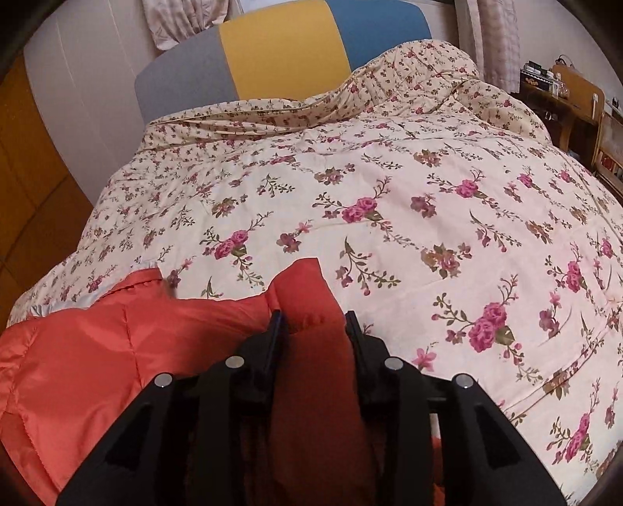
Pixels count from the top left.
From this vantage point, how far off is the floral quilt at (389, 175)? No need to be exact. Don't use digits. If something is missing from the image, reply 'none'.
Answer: nineteen centimetres
